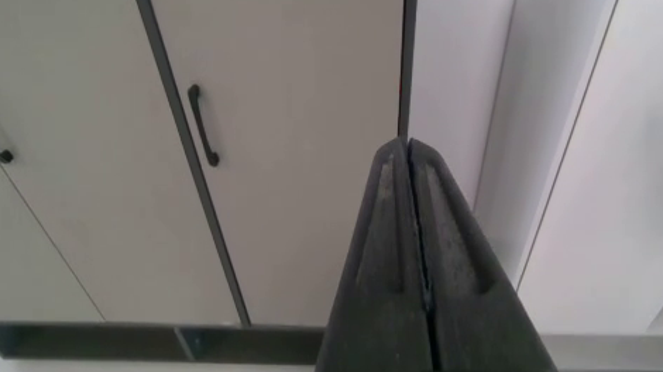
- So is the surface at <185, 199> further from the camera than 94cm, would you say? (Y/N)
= N
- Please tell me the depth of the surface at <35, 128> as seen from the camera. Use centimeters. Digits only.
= 44.7
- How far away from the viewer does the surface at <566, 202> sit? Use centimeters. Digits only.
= 45.8
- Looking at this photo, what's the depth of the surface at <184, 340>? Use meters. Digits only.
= 0.670
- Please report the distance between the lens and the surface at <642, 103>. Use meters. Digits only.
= 0.377
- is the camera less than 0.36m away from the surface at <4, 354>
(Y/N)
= N
